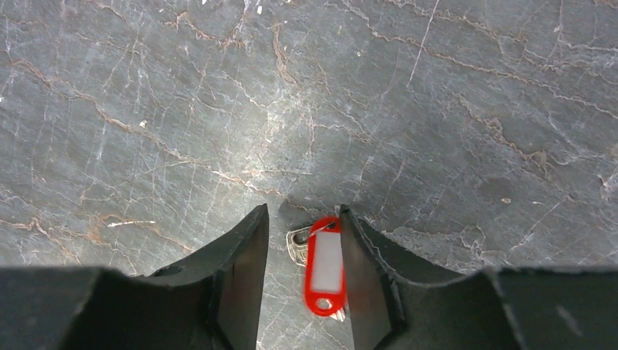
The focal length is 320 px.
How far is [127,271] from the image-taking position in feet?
0.620

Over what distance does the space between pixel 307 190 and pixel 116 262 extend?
0.423 feet

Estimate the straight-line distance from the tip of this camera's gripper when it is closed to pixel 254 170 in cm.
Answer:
3.6

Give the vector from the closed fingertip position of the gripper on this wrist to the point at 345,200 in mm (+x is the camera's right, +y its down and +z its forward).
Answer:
(21, -5, 6)

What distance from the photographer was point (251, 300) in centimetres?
9.0

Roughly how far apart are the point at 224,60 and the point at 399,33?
3.41 inches

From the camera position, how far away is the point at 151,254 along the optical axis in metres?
0.184

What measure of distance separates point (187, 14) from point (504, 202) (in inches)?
7.12

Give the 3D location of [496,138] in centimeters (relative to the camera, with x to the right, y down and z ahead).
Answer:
(8.4, -1.7, 13.8)

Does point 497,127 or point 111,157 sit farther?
point 111,157

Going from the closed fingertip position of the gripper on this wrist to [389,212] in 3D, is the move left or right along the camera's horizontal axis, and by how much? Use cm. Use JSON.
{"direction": "right", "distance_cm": 4.1}

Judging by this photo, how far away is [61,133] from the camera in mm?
190

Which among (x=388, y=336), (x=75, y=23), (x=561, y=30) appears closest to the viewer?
(x=388, y=336)

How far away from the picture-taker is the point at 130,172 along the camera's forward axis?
0.182 meters

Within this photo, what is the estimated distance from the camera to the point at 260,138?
16.2 cm

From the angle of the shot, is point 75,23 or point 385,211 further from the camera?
point 75,23

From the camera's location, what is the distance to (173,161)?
0.175 m

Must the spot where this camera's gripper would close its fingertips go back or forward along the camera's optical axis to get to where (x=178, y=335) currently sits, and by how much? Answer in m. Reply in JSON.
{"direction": "back", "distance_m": 0.101}

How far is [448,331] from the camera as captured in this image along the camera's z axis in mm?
39

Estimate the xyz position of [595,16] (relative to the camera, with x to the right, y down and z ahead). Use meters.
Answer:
(0.116, -0.064, 0.126)

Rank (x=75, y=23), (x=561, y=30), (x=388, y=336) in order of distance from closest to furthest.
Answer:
(x=388, y=336)
(x=561, y=30)
(x=75, y=23)

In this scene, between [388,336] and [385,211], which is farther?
[385,211]

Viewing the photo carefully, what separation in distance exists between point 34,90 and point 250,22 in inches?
5.68

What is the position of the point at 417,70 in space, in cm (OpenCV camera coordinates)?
(5.0, -4.8, 14.3)

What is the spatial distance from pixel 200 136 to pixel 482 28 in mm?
144

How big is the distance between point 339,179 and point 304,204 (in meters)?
0.022

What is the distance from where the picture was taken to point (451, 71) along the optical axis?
0.140 meters
